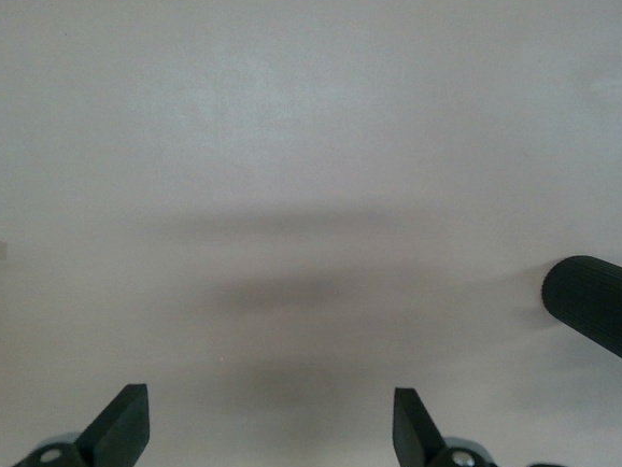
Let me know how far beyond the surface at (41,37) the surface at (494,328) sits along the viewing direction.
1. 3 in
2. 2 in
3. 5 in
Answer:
3
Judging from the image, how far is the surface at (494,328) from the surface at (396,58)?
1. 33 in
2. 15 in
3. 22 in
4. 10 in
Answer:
2
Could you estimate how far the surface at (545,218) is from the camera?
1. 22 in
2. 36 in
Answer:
1
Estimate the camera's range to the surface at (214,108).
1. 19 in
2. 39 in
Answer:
1
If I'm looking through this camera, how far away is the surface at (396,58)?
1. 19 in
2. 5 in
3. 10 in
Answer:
1
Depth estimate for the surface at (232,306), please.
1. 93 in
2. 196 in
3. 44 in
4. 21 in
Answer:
4
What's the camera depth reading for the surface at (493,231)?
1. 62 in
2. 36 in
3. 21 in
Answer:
3
